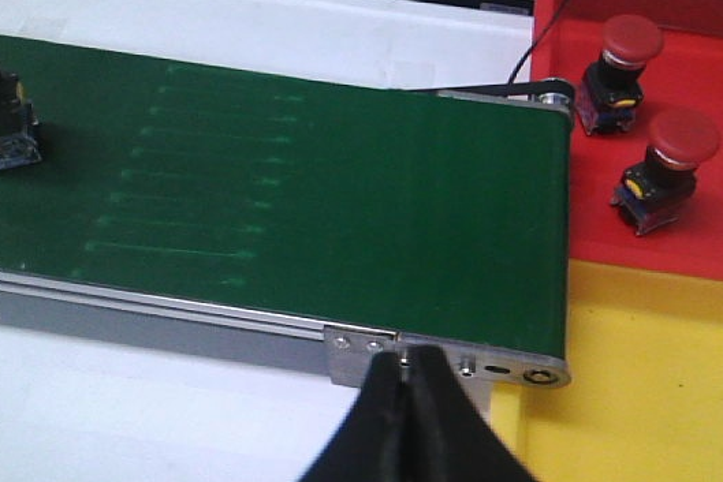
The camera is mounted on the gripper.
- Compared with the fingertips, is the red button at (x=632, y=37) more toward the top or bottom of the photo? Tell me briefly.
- The red button at (x=632, y=37) is closer to the top edge than the fingertips.
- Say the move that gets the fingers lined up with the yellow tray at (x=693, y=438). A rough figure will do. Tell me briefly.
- You'd go 147 millimetres to the right and 159 millimetres down.
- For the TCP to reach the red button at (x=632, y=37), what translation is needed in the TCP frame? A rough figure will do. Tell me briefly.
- 134 millimetres to the right, 30 millimetres up and 325 millimetres forward, gripper frame.
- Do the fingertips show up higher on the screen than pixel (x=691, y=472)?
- Yes.
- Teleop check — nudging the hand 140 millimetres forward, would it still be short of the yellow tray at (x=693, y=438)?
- Yes
